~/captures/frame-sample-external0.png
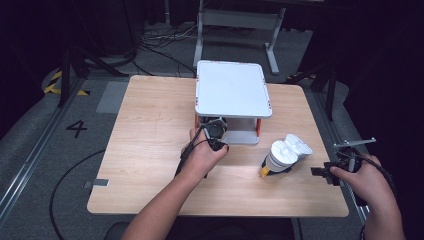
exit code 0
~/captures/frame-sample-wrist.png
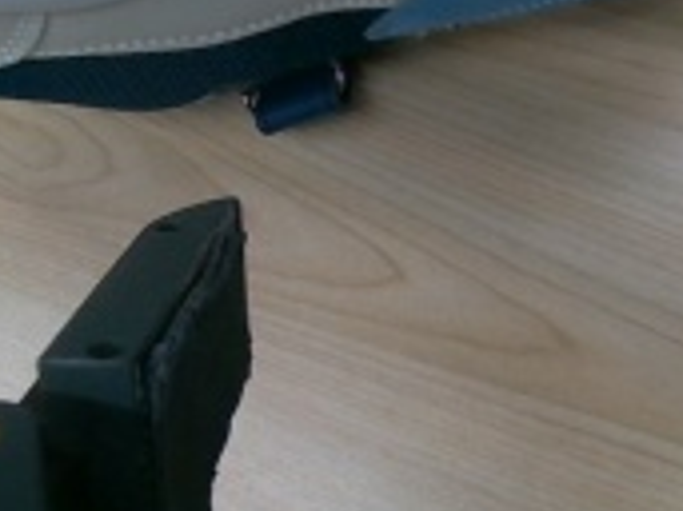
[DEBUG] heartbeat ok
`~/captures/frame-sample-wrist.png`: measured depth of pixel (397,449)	192 mm
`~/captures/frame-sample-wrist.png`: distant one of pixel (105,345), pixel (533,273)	pixel (533,273)
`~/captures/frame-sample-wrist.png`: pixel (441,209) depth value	197 mm
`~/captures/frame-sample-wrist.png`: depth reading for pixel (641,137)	190 mm
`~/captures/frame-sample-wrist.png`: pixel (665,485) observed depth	179 mm
